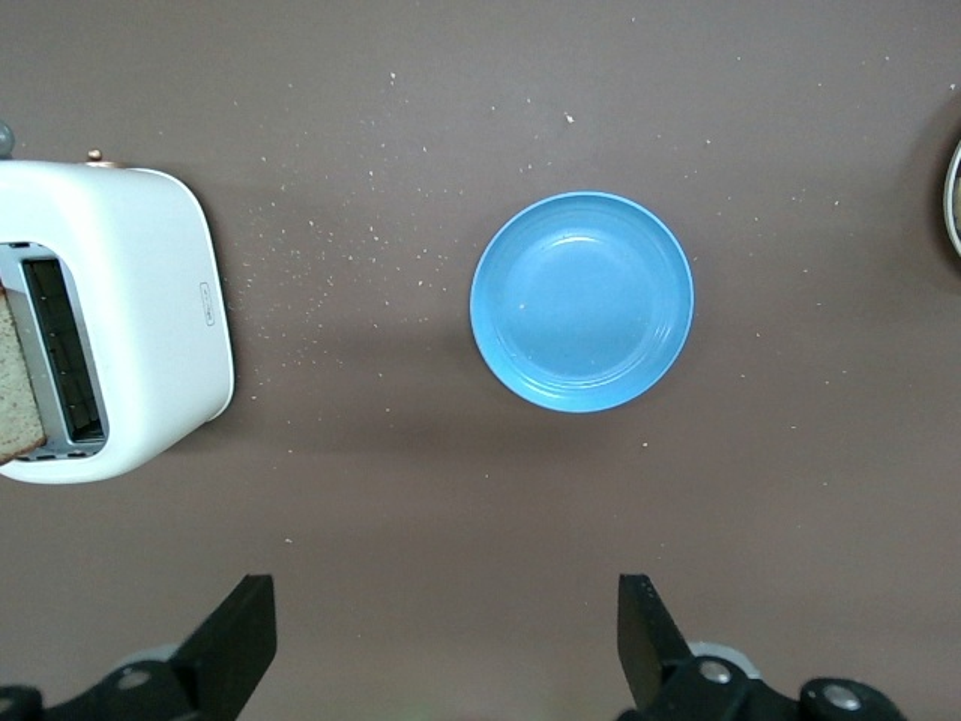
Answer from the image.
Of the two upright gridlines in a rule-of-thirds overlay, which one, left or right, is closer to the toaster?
left

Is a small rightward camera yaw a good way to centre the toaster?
no

